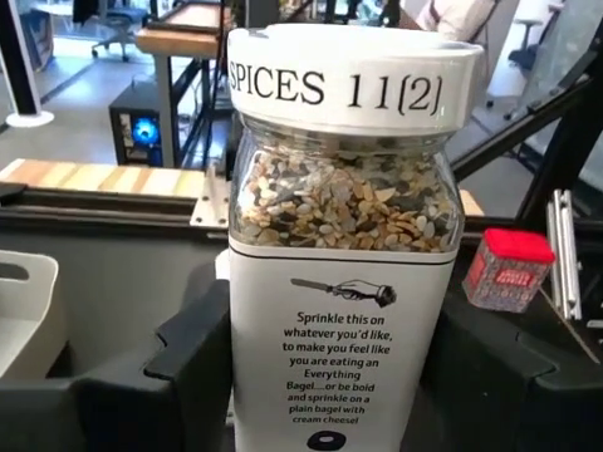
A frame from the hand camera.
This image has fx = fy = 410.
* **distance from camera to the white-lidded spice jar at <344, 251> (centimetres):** 7
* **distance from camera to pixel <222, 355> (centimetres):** 8
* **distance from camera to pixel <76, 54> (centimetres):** 391
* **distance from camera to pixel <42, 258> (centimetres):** 34
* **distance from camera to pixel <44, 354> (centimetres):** 32
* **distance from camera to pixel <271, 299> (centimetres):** 7
